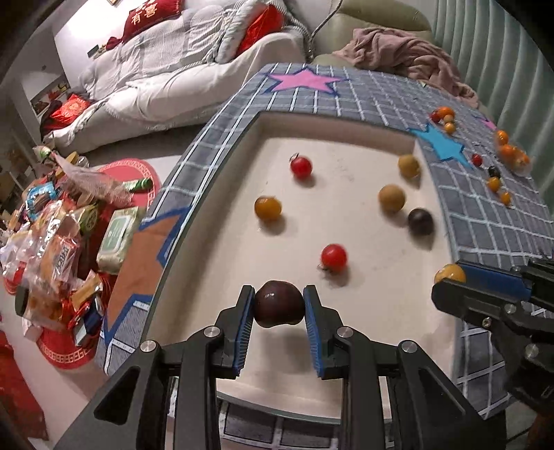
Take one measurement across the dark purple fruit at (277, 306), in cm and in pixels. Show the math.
Physical size ≈ 2.4 cm
Edges: (275, 280), (280, 324)
Size in the image = sqrt((280 - 275)^2 + (324 - 280)^2) = 44 px
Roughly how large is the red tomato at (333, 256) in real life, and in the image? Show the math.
Physical size ≈ 1.9 cm
Edges: (321, 254), (347, 260)
Size in the image = sqrt((347 - 321)^2 + (260 - 254)^2) = 27 px
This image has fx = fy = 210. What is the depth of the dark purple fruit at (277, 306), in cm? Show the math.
Depth = focal length * physical size / size in the image = 210 * 2.4 / 44 = 11.5 cm
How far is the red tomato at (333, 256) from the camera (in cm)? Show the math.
Depth = focal length * physical size / size in the image = 210 * 1.9 / 27 = 14.8 cm
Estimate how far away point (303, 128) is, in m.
0.247
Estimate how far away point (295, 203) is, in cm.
19.5
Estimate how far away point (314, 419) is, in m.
0.083
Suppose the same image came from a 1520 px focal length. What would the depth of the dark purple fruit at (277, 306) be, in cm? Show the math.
Depth = focal length * physical size / size in the image = 1520 * 2.4 / 44 = 82.9 cm
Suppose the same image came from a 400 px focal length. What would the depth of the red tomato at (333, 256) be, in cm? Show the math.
Depth = focal length * physical size / size in the image = 400 * 1.9 / 27 = 28.1 cm
